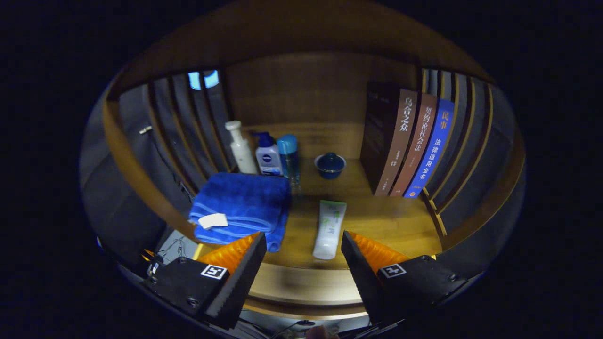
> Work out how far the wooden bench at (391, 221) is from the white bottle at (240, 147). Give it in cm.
Roughly 36.7 cm
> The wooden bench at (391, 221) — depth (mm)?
Roughly 264 mm
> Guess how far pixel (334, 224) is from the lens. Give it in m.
Roughly 0.247 m
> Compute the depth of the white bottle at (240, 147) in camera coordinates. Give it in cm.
Roughly 31.6 cm
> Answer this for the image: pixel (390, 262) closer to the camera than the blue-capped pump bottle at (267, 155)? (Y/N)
Y
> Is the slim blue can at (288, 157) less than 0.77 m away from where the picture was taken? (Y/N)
Y
